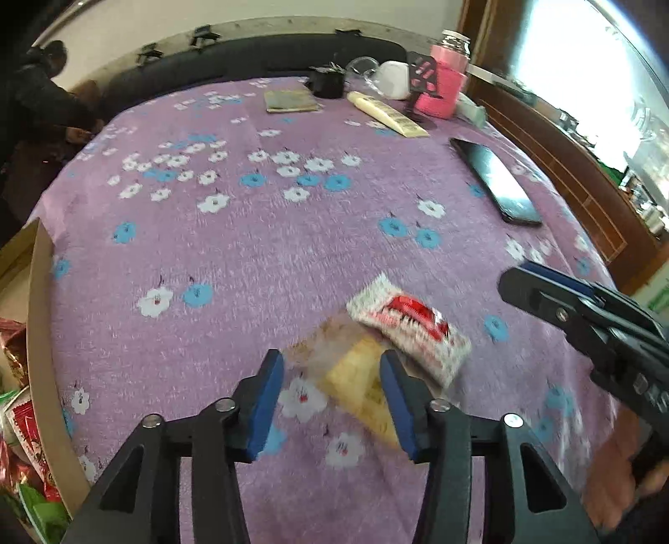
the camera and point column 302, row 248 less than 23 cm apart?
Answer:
yes
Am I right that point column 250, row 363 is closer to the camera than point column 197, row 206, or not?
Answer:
yes
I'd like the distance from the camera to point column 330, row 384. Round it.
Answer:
Maybe 13 cm.
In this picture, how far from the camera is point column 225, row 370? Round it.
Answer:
Looks like 12 cm.
